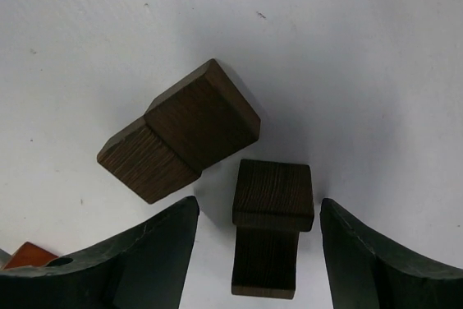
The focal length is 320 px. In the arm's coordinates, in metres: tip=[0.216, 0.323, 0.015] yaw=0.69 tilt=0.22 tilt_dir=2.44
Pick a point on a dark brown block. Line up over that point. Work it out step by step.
Dark brown block: at (271, 216)
Going straight down, the gripper lands at: (258, 199)
Gap right in the picture: about 0.008 m
Gap up in the picture: about 0.018 m (measured in the arm's xy plane; from this camera angle, the point appears below the landing spot)
Picture right, in the arm's axes = (cos(yaw), sin(yaw)) = (cos(0.69), sin(0.69)) = (0.771, 0.637)
Picture up, in the arm's axes = (-sin(yaw), cos(yaw)) = (-0.637, 0.771)
Move = gap right * picture right + gap up * picture up = 0.008 * (0.771, 0.637) + 0.018 * (-0.637, 0.771) = (-0.005, 0.019) m
New position = tip + move = (0.216, 0.323) + (-0.005, 0.019) = (0.211, 0.342) m
Distance to move = sqrt((-0.005)^2 + 0.019^2) = 0.01965 m
Already lined up (within 0.02 m)? 0.01965 < 0.02, so yes
